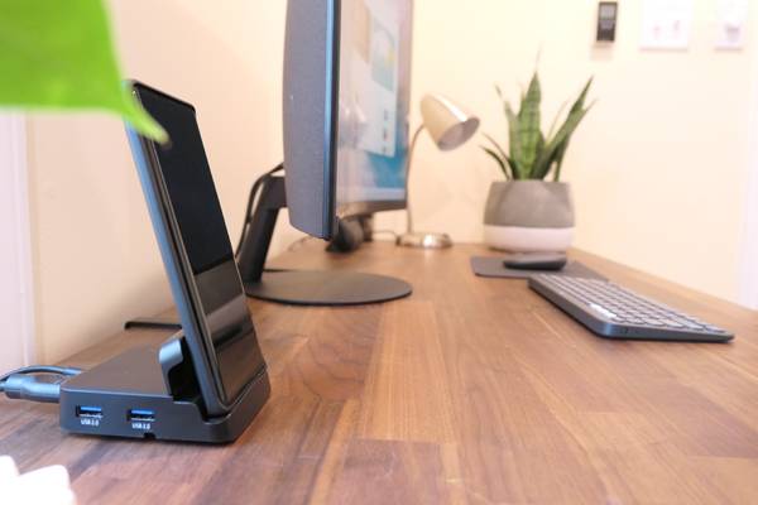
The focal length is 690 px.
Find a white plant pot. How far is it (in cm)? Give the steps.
Location: (529, 216)
Opposite edges: (484, 216), (572, 217)
Span in the image = sqrt((572 - 484)**2 + (217 - 216)**2) = 88 px
Actual span ~ 15.7 cm
Depth = focal length * actual span / span in the image = 690 * 15.7 / 88 = 123.1 cm
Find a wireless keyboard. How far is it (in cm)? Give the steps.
Location: (623, 312)
Opposite edges: (529, 284), (729, 340)
Span in the image = sqrt((729 - 529)**2 + (340 - 284)**2) = 208 px
Actual span ~ 19.8 cm
Depth = focal length * actual span / span in the image = 690 * 19.8 / 208 = 65.7 cm
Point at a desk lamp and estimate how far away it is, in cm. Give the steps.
Location: (446, 139)
Opposite edges: (418, 246), (449, 100)
Span in the image = sqrt((449 - 418)**2 + (246 - 100)**2) = 149 px
Actual span ~ 26.4 cm
Depth = focal length * actual span / span in the image = 690 * 26.4 / 149 = 122.3 cm
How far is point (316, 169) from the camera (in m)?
0.57
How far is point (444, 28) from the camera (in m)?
1.44
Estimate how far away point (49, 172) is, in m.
0.53
